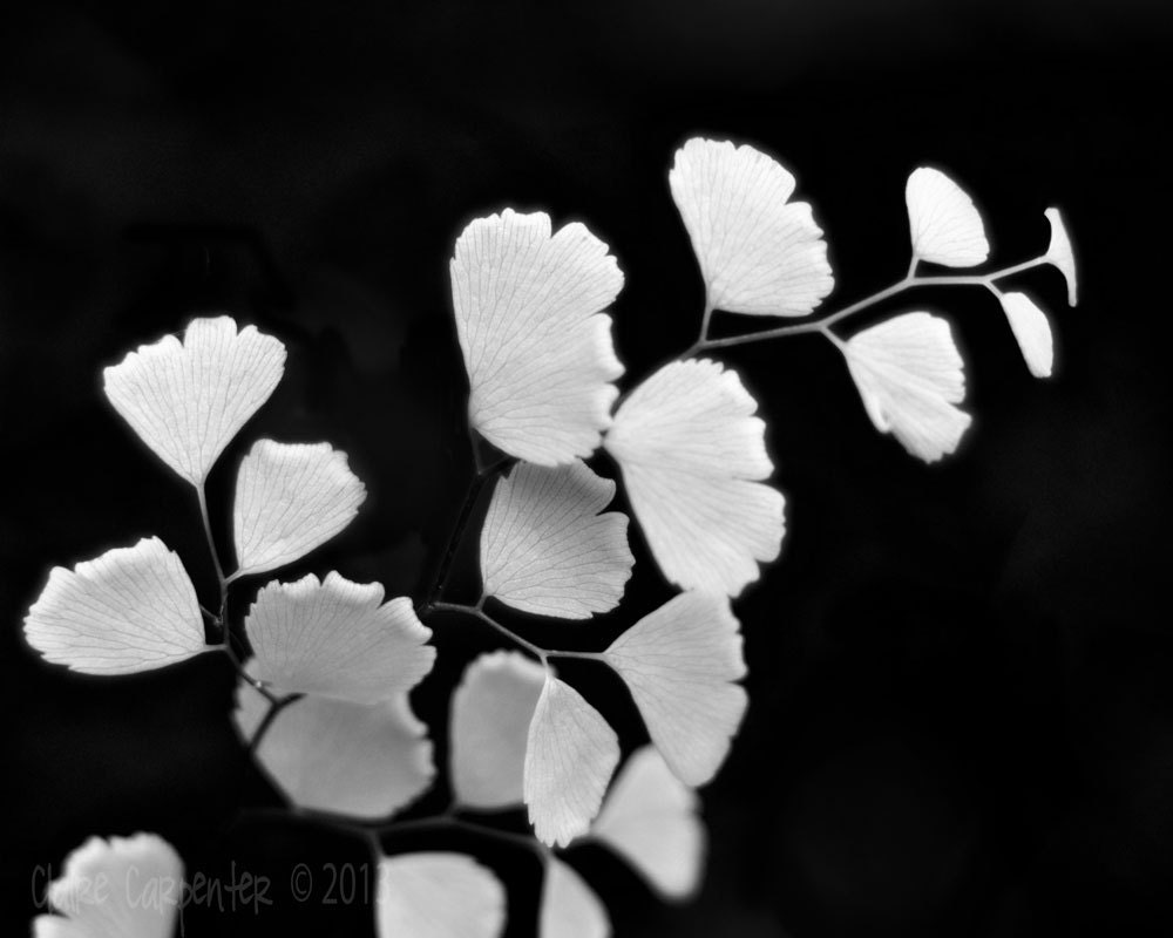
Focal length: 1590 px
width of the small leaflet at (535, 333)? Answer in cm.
0.8 centimetres.
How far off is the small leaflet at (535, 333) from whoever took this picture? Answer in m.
0.089 metres.
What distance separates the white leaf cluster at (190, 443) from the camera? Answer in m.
0.094 metres.
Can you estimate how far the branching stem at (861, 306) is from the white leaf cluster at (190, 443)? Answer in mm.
41 millimetres.
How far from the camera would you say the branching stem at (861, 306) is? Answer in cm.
9.7 centimetres.
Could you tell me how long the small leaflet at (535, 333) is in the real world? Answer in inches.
0.6 inches.
